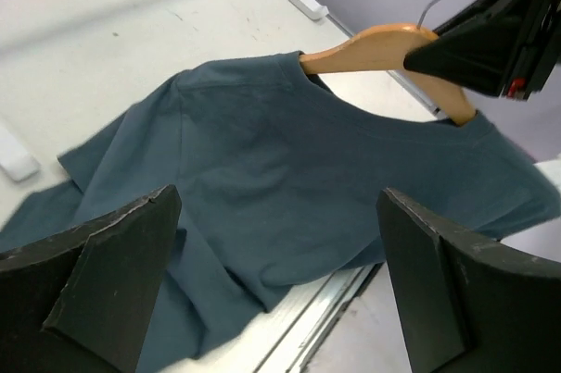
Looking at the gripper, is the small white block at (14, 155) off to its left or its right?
Left
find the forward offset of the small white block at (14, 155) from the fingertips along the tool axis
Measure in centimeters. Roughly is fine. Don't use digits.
Seventeen centimetres
